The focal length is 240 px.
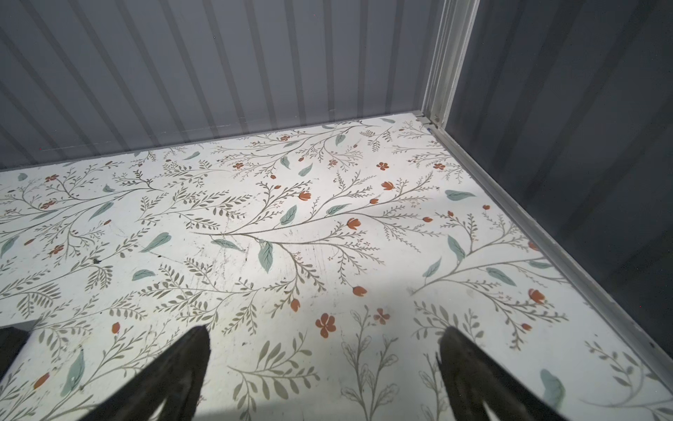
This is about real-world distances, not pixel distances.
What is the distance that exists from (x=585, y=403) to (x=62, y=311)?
410mm

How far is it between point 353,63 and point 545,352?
420 millimetres

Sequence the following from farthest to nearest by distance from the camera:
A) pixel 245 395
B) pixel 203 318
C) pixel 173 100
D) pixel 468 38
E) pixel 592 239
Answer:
1. pixel 173 100
2. pixel 468 38
3. pixel 592 239
4. pixel 203 318
5. pixel 245 395

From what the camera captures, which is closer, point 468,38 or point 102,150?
point 468,38

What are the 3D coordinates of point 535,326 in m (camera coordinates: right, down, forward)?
(0.160, 0.086, 0.179)

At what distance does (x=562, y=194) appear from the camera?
10.39 inches

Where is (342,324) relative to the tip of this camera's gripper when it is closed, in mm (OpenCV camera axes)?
(16, 40, 97)

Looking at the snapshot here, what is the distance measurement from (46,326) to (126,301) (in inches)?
2.55

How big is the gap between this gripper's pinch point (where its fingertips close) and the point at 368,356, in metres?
0.10

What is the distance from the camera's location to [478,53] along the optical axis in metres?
0.36

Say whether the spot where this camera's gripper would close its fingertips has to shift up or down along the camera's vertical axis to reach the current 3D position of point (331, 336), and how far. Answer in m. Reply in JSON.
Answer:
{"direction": "down", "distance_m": 0.046}

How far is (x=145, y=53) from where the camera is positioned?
14.13 inches

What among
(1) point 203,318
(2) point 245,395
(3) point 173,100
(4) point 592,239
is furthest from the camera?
(3) point 173,100

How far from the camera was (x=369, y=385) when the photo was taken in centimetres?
16.2

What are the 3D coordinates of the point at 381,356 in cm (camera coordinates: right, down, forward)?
(4.2, 10.4, 17.3)

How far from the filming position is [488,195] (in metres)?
0.28

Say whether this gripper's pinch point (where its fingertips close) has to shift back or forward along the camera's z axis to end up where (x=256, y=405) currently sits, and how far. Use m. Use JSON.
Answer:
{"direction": "forward", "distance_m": 0.065}

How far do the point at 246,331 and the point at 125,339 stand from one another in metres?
0.10

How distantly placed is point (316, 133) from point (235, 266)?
251mm

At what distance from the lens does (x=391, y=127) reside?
397 mm

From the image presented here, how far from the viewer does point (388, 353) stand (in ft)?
0.57

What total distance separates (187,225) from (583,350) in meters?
0.37

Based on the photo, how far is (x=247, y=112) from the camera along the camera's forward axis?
435mm

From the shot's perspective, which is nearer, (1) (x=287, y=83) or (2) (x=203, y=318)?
(2) (x=203, y=318)

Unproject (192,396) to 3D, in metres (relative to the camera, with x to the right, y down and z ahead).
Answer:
(-0.046, 0.063, 0.083)

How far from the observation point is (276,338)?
18.7 centimetres
